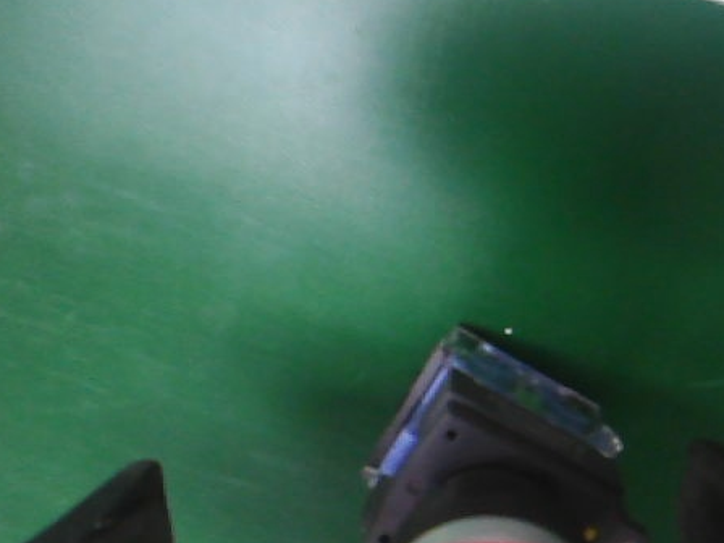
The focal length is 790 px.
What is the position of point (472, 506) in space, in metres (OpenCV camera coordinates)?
(0.015, 0.032, 0.108)

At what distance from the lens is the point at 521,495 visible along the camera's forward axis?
0.111 meters

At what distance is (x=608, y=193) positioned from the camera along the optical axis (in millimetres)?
138

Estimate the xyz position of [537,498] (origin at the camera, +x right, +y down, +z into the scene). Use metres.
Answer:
(0.025, 0.032, 0.111)

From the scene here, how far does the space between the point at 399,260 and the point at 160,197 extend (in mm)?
45

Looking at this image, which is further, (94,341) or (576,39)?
(94,341)

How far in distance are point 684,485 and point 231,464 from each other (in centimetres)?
8.8

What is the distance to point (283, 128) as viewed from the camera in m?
0.143

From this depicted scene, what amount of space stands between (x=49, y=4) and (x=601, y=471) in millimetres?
121

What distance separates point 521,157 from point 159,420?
0.285ft

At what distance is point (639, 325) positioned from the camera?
14.2cm

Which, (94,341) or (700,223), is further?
(94,341)

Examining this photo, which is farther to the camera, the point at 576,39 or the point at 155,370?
the point at 155,370

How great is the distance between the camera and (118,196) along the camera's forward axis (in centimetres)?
15.0

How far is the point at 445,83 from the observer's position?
0.137 m

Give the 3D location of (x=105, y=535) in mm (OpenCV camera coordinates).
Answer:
(-29, 30, 93)

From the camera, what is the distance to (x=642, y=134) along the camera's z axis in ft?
0.441

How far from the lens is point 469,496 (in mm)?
110

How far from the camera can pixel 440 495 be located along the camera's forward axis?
11.5cm

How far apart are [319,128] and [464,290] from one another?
0.128 ft

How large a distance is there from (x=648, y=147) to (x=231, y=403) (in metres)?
0.091
